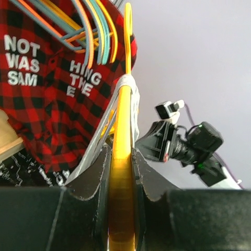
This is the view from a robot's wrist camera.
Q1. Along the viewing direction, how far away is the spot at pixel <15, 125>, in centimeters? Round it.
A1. 65 centimeters

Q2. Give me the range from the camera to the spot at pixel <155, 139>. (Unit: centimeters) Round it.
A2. 48 centimeters

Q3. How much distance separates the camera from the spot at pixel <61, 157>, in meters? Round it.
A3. 0.71 meters

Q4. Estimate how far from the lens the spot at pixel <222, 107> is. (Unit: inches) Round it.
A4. 31 inches

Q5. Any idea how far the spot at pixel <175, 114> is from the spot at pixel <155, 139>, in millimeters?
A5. 91 millimeters

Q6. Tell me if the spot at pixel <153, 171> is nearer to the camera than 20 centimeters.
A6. yes

